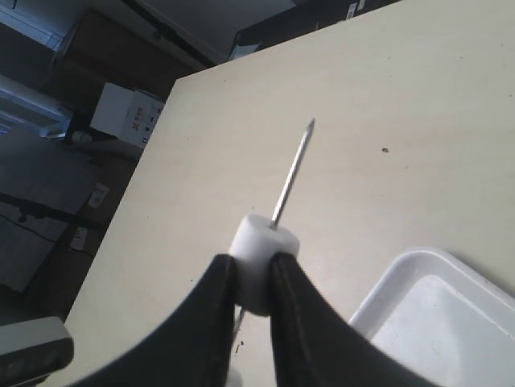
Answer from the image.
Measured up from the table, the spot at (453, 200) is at 0 mm.
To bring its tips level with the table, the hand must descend 196 mm.
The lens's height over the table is 273 mm.
